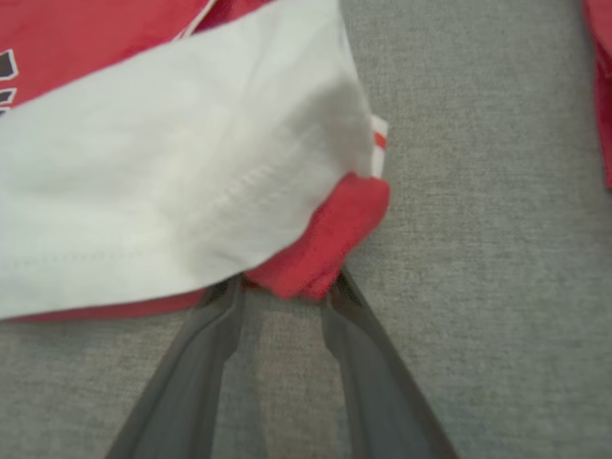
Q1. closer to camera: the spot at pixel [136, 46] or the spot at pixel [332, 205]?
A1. The spot at pixel [332, 205]

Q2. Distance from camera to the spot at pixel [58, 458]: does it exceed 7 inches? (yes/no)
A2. No

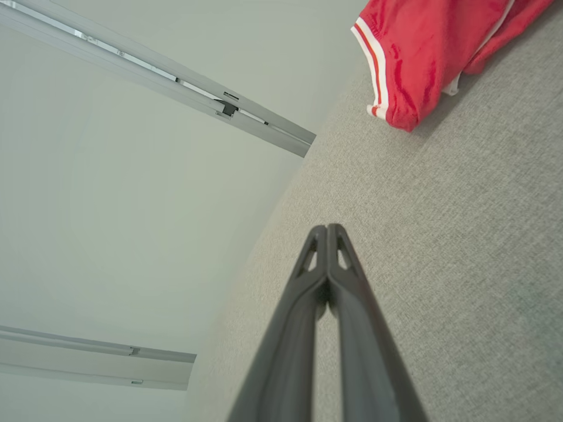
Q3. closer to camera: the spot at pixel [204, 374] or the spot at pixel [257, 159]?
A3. The spot at pixel [204, 374]

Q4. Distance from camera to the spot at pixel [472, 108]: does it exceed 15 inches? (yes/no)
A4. No

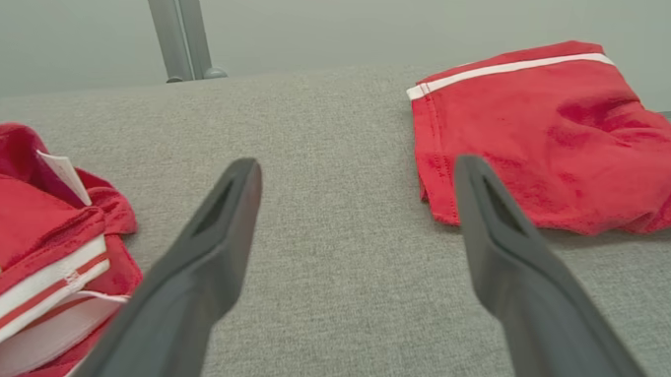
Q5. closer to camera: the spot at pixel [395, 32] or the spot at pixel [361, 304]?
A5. The spot at pixel [361, 304]

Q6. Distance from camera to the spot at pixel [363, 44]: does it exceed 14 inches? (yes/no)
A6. Yes

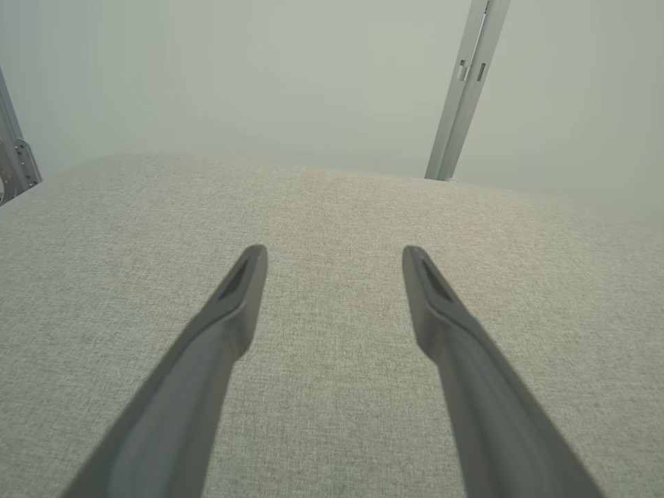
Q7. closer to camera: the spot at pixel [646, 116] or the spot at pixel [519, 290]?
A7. The spot at pixel [519, 290]

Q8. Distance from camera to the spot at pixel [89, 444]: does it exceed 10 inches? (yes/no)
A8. No

